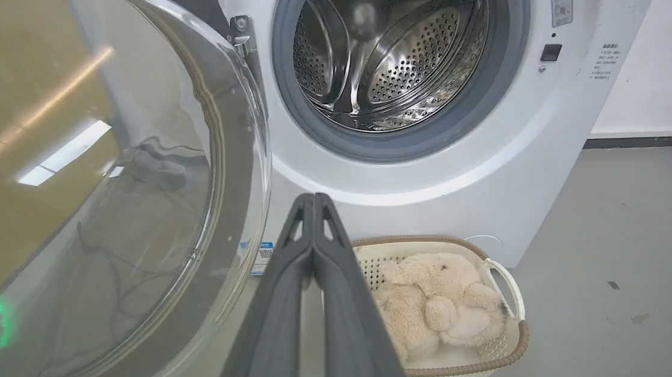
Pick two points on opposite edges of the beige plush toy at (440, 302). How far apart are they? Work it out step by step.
Actual size ~ 14.8 cm
Edge pixels: (430, 254), (449, 343)
Size in pixels = sqrt((449 - 430)**2 + (343 - 254)**2) = 91 px
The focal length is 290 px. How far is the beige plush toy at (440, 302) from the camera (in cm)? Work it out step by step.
Depth = focal length * actual size / size in pixels = 290 * 14.8 / 91 = 47.2 cm
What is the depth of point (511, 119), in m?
0.449
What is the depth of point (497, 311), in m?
0.454
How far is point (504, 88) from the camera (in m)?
0.420
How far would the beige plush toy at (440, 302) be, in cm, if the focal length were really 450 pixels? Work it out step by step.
Depth = focal length * actual size / size in pixels = 450 * 14.8 / 91 = 73.2 cm
